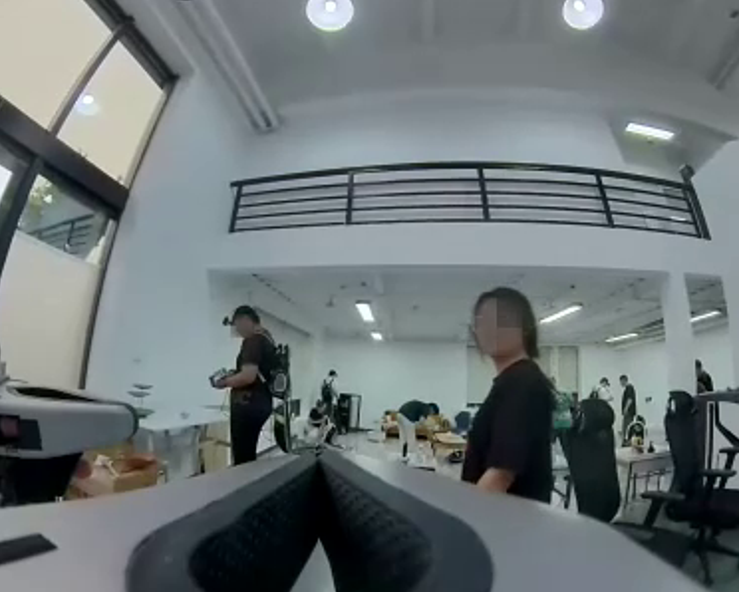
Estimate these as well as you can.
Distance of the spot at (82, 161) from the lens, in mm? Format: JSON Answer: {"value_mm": 1829}
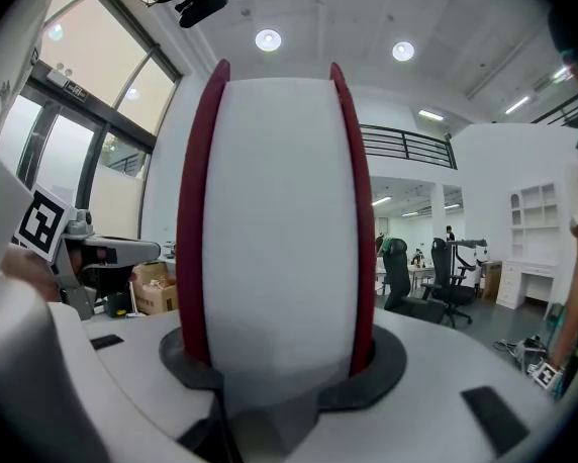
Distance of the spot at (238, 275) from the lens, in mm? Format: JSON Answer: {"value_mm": 94}
